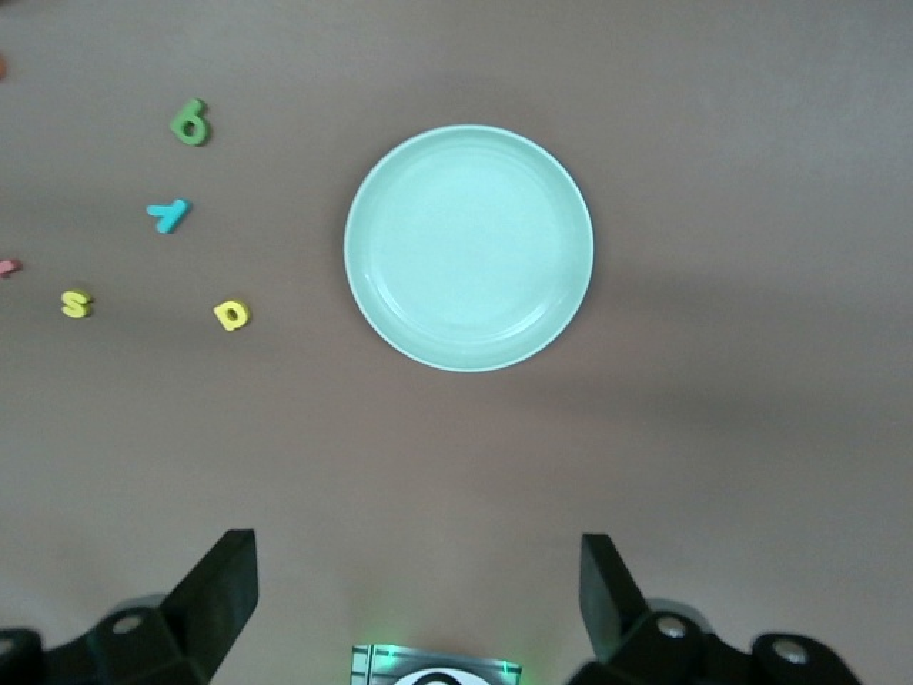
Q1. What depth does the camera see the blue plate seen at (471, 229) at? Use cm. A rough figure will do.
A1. 45 centimeters from the camera.

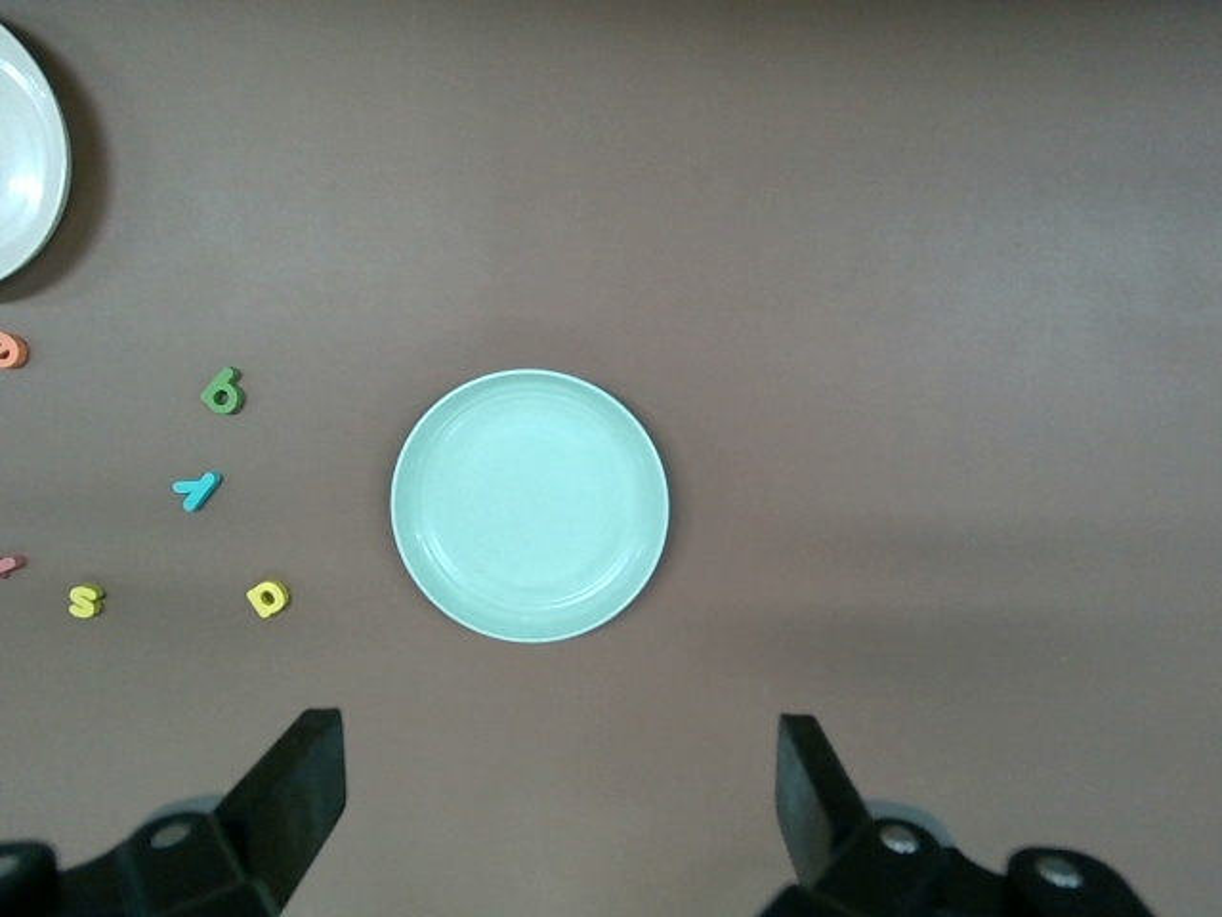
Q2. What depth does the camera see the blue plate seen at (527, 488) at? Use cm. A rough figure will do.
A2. 55 centimeters from the camera.

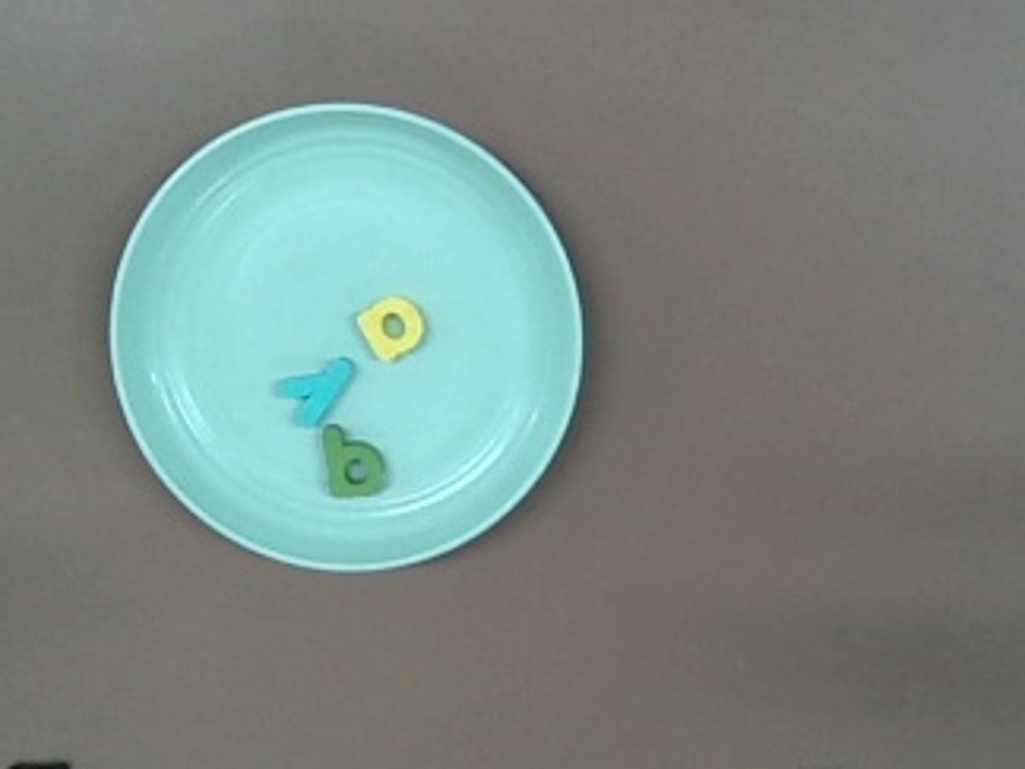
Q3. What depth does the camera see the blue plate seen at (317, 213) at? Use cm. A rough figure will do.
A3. 52 centimeters from the camera.

